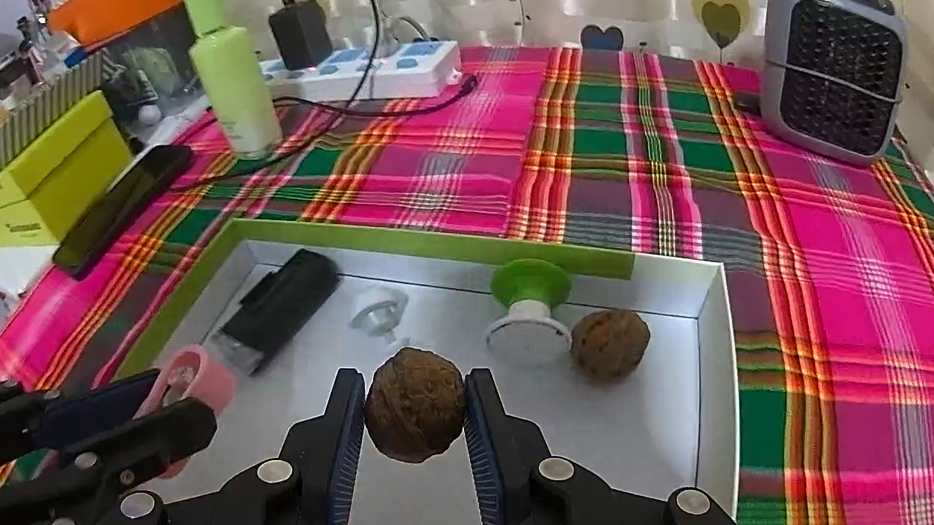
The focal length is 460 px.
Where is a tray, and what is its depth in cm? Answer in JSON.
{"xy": [714, 357], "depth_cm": 14.1}
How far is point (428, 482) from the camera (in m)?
0.155
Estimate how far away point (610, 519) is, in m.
0.062
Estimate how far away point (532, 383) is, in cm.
17.3
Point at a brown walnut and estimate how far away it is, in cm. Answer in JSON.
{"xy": [414, 415], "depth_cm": 10.5}
